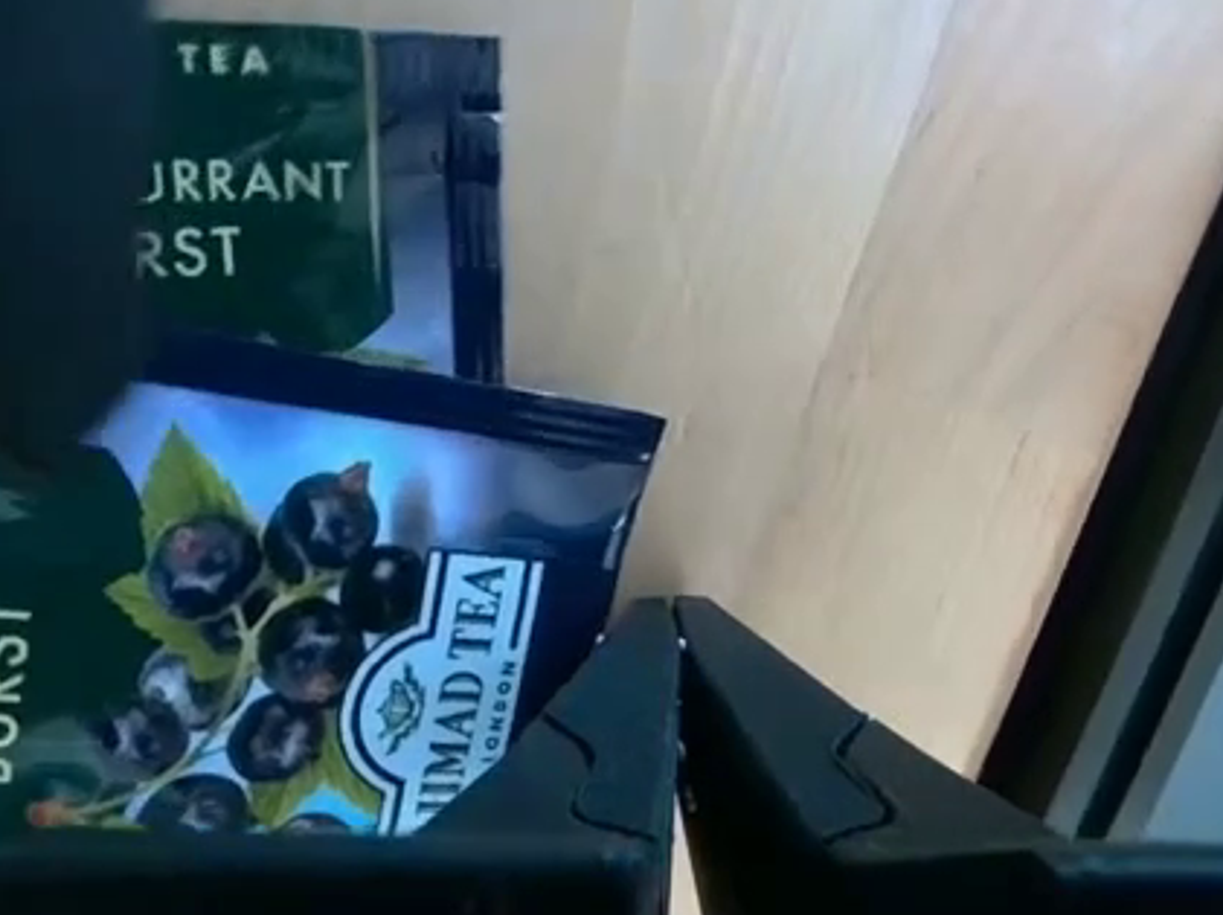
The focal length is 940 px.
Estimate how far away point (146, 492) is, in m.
0.090
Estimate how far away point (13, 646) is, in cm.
9.1
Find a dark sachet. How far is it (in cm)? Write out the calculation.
Pixel: (315, 207)
Endpoints: (146, 186), (497, 210)
Size in the image = √((497 − 146)² + (210 − 186)²) = 352 px
Actual size ≈ 3.2 cm
Depth = focal length × actual size ÷ size in the image = 940 × 3.2 ÷ 352 = 8.5 cm
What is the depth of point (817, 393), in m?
0.102
